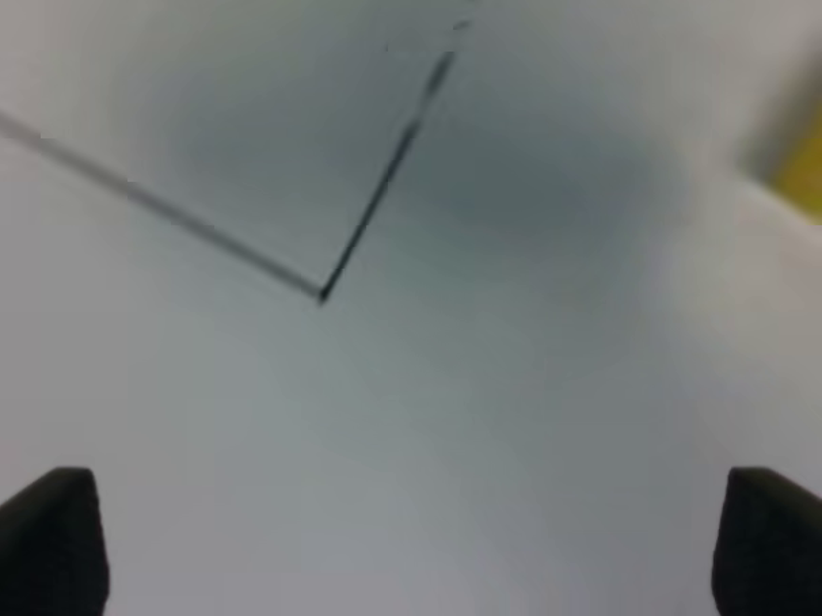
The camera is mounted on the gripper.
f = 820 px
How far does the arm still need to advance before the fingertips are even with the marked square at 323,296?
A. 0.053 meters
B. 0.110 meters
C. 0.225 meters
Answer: B
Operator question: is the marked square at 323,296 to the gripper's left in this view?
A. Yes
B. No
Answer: A
